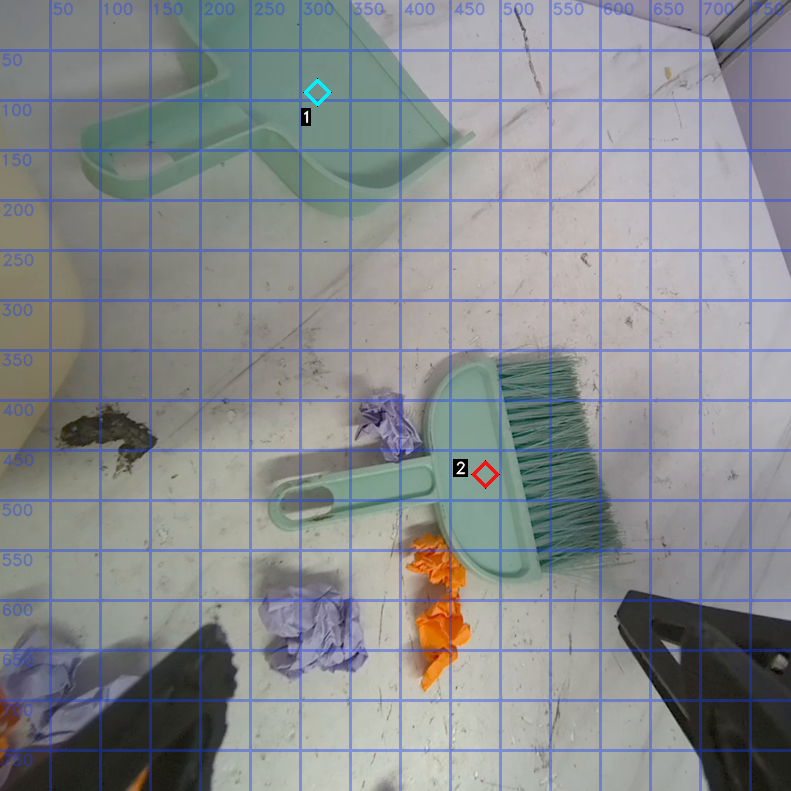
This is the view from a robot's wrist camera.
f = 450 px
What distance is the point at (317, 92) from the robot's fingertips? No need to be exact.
About 29 centimetres.
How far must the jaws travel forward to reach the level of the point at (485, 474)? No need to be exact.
About 15 centimetres.
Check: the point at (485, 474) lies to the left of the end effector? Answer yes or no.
No.
